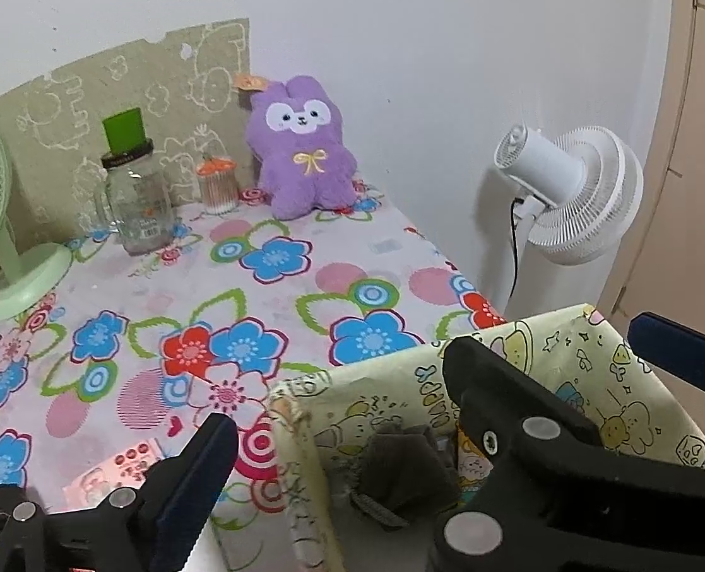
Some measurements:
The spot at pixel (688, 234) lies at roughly 75.6 centimeters from the camera.
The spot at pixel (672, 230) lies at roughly 81.3 centimeters from the camera.
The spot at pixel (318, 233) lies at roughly 47.6 centimeters from the camera.
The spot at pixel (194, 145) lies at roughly 54.4 centimeters from the camera.
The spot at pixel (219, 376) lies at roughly 29.9 centimeters from the camera.
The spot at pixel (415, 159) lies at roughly 69.4 centimeters from the camera.
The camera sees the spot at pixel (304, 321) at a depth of 34.8 centimeters.
